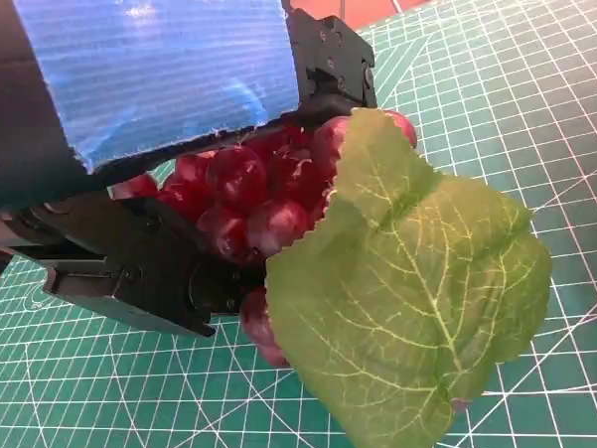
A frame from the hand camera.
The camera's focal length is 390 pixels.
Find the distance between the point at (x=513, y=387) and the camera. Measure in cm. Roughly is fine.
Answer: 10
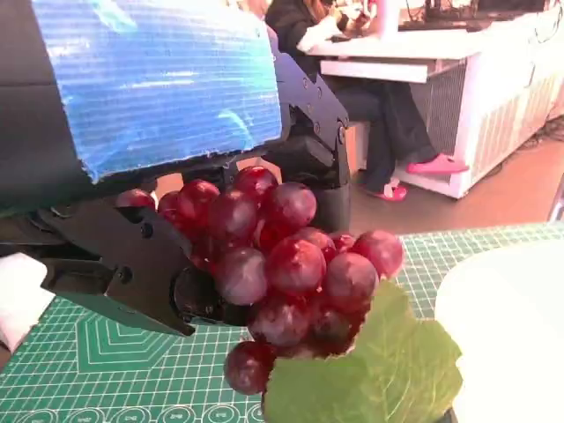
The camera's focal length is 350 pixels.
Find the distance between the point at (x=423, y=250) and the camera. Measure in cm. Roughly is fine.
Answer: 35
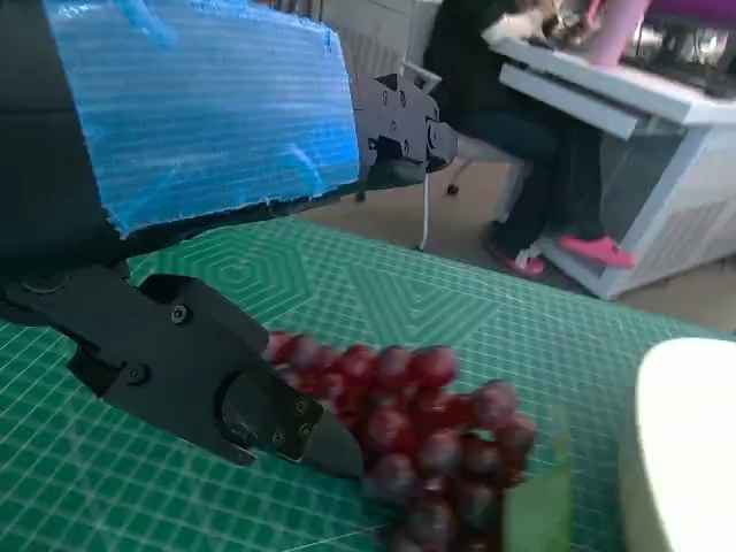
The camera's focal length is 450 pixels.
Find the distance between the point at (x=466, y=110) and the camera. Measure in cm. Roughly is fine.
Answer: 167
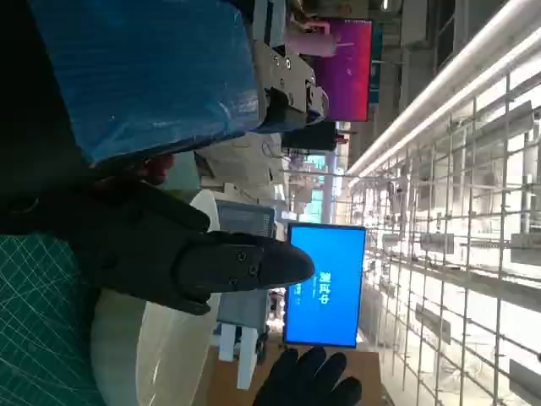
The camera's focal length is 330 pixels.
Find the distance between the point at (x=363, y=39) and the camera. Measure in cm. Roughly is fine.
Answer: 192
